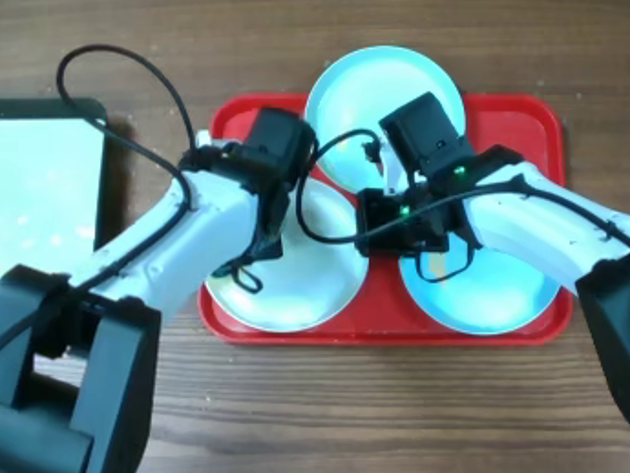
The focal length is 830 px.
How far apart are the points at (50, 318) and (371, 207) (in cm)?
39.9
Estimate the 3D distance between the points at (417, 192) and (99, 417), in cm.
42.7
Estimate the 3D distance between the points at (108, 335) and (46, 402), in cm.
6.2
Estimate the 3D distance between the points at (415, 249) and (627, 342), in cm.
37.9
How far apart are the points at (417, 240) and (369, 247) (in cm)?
4.7
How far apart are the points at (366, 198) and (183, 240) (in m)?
0.313
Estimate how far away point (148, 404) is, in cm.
49.1
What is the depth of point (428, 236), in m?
0.808
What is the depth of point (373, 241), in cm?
82.4
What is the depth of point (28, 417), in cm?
46.6
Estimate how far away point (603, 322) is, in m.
0.498
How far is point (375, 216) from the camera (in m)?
0.832
